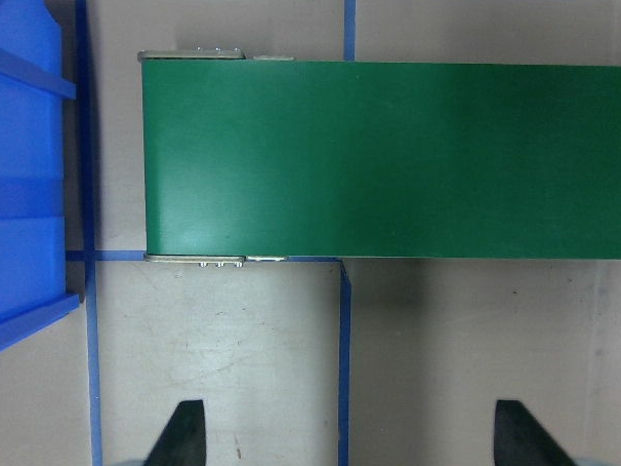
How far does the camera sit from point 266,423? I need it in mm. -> 460 millimetres.
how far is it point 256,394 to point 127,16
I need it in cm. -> 36.7 centimetres.
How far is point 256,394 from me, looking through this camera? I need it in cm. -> 45.8 centimetres.
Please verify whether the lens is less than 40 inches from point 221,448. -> Yes.
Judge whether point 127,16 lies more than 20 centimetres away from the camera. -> Yes.
